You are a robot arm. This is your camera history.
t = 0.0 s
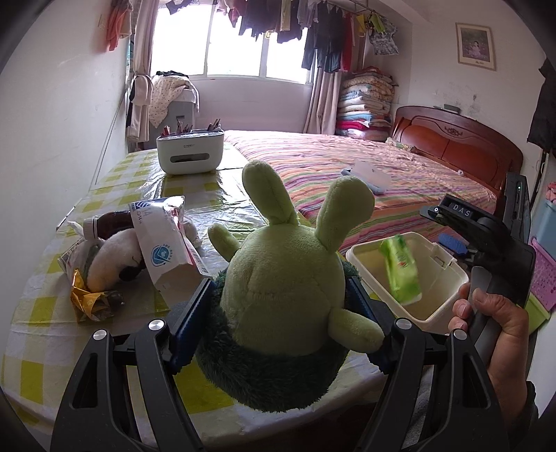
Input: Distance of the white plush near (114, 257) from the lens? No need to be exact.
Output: 191 mm
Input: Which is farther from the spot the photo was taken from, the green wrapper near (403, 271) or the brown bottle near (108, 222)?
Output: the green wrapper
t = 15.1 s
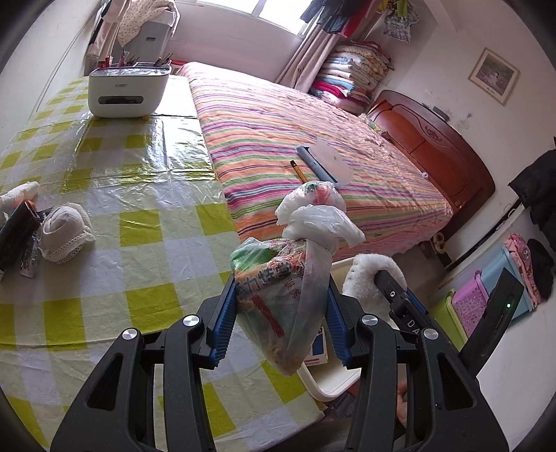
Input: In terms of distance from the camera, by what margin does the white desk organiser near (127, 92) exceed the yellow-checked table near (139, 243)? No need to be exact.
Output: 81 mm
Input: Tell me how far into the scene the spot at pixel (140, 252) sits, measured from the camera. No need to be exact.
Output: 211 mm
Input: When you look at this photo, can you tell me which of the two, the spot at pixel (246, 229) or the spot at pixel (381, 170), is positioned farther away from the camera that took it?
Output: the spot at pixel (381, 170)
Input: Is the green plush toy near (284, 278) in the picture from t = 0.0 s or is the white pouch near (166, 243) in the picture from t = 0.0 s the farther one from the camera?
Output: the white pouch
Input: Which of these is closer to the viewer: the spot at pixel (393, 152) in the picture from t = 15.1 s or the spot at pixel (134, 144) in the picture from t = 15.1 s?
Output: the spot at pixel (134, 144) in the picture from t = 15.1 s
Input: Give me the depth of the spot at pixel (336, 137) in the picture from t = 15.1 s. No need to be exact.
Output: 868 mm
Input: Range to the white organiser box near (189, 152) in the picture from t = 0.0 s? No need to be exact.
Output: 530 mm
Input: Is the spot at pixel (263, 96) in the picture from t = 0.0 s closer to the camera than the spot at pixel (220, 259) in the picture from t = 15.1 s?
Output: no
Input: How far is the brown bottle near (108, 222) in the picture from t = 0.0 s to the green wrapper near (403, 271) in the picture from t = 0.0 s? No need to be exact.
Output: 421 mm
